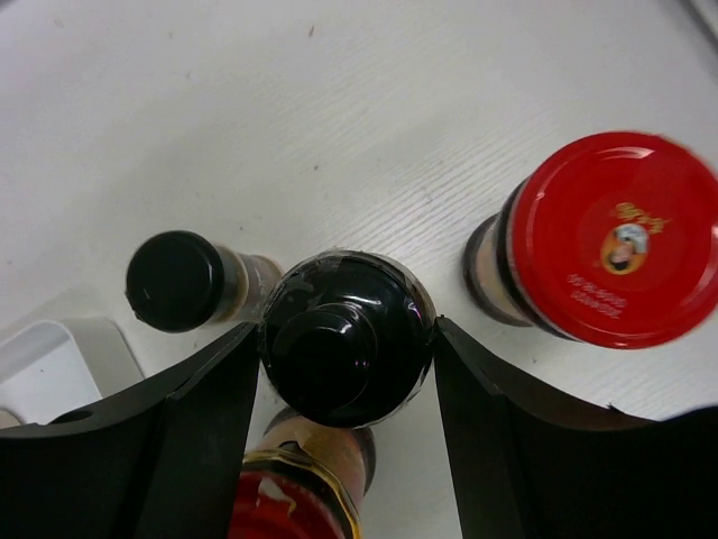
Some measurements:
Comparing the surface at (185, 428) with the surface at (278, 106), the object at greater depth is the surface at (278, 106).
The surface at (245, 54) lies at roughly 287 mm from the camera.
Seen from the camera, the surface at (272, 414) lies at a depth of 269 mm.
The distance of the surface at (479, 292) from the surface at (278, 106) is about 172 mm.
